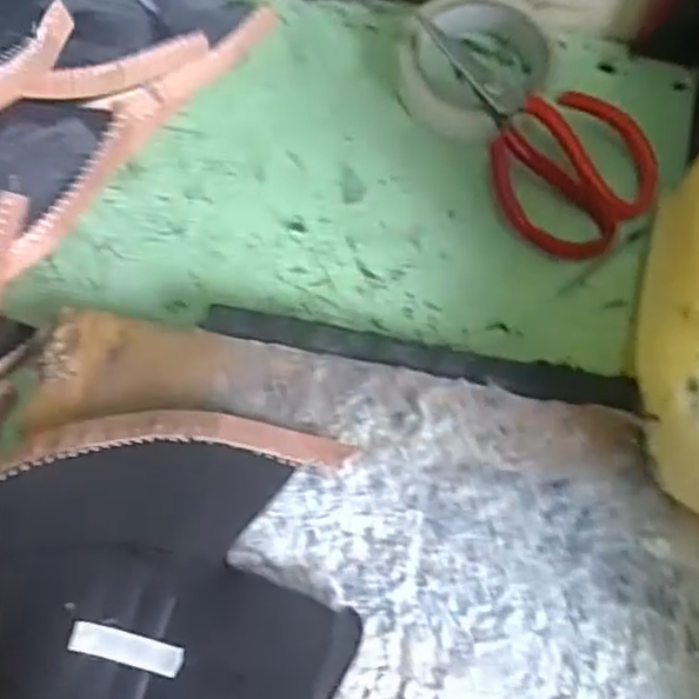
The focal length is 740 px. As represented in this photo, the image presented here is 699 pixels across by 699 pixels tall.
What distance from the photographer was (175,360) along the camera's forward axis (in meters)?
0.39

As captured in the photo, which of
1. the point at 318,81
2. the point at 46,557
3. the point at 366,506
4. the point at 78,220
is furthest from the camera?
the point at 318,81

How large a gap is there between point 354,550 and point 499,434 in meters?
0.10

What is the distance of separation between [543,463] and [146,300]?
0.775 ft

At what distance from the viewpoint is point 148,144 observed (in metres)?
0.47

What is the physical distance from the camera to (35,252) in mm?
423

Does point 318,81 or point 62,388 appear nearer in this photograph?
point 62,388

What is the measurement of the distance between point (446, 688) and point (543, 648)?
1.94 inches

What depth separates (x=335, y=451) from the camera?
0.36m

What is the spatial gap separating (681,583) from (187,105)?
39.4 cm

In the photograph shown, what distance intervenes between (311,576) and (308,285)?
0.575ft

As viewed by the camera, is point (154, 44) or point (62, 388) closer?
point (62, 388)

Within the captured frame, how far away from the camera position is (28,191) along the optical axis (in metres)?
0.42

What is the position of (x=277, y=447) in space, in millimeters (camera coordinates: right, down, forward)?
(-36, 49, 358)

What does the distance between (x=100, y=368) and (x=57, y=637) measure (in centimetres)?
13.9

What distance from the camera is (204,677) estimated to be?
0.32 m

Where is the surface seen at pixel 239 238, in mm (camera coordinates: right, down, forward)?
(-68, -66, 449)

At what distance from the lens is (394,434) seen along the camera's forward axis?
37.8 cm

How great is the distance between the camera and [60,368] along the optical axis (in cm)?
37.7

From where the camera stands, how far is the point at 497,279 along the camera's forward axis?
45.5 centimetres

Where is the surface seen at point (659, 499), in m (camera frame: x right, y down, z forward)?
(0.151, 0.075, 0.375)

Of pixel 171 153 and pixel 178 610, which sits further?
pixel 171 153

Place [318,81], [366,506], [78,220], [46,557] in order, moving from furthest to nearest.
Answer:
[318,81] → [78,220] → [366,506] → [46,557]
